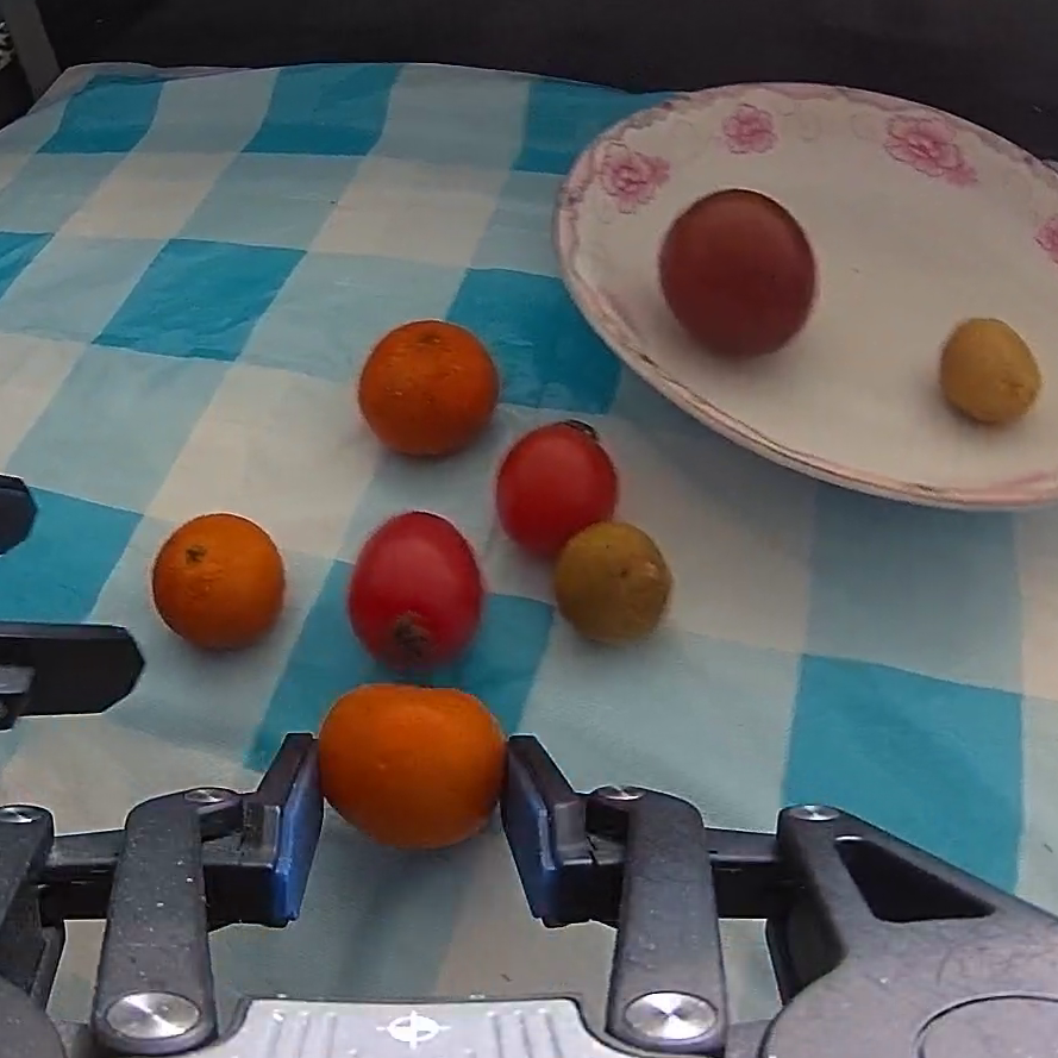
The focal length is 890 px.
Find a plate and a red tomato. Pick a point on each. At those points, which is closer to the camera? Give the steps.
Plate: pixel (926, 217), depth ≈ 23.7 cm
Red tomato: pixel (417, 593), depth ≈ 17.5 cm
Compare the depths: 17.5 < 23.7
Closer to the camera: red tomato
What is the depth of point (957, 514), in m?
0.189
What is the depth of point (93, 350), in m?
0.268
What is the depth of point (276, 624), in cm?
20.3
